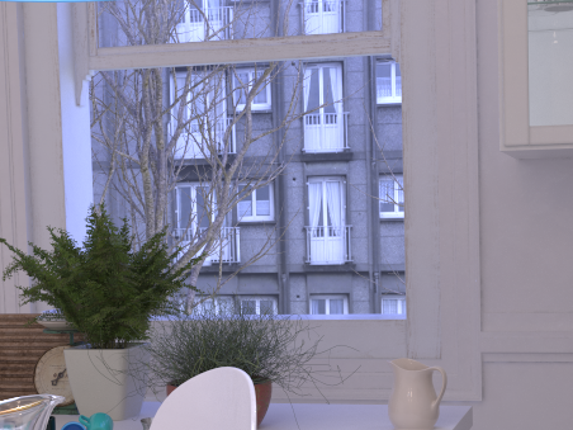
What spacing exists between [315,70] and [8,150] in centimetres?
341

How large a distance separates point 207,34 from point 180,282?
906mm

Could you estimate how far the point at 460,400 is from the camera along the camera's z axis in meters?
2.99

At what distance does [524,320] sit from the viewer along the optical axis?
295 centimetres

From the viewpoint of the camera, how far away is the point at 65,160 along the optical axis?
3.41 metres

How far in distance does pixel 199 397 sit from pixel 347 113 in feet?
15.5

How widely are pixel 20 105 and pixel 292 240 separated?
3.38 metres

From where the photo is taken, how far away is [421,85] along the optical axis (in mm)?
3081

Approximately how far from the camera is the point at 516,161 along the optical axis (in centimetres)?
297

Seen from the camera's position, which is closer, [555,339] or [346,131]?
[555,339]

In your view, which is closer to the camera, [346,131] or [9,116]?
[9,116]

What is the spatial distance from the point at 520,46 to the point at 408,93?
0.55 metres

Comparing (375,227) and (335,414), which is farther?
(375,227)

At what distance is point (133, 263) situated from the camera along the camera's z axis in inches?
110

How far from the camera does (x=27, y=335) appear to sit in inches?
120

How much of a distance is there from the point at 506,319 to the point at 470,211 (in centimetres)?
30

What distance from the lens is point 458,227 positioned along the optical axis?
301 centimetres

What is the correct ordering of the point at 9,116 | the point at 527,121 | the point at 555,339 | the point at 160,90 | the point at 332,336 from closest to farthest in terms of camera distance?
the point at 527,121, the point at 555,339, the point at 332,336, the point at 9,116, the point at 160,90

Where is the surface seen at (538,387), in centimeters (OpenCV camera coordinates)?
(67, 46, 295)

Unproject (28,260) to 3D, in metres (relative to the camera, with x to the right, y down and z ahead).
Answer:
(-0.59, 0.11, 2.65)

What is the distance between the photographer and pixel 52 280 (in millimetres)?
2677

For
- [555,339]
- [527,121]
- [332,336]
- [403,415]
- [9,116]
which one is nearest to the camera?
[403,415]

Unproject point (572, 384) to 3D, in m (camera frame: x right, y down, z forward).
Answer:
(0.76, 0.45, 2.92)
